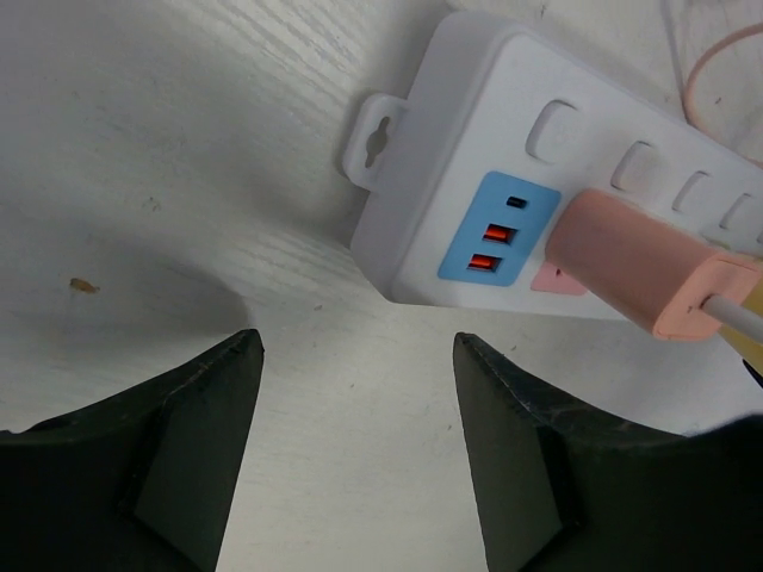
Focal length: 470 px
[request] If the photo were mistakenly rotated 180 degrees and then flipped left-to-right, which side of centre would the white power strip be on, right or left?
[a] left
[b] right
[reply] [b]
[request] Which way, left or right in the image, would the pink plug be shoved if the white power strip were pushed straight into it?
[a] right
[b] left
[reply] [a]
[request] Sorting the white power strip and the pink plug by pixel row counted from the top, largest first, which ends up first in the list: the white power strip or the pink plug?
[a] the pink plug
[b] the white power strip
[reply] [a]
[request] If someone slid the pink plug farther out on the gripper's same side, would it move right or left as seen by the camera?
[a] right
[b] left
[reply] [a]
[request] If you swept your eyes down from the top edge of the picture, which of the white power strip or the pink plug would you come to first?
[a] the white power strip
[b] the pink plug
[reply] [a]
